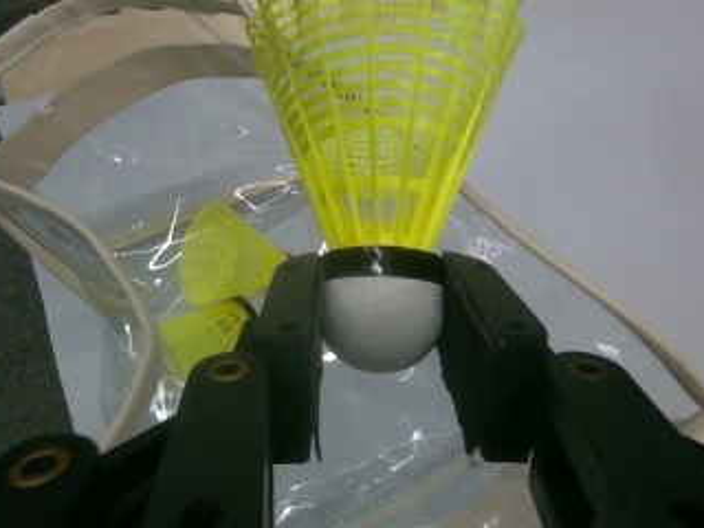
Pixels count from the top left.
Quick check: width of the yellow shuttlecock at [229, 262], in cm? 5.5 cm
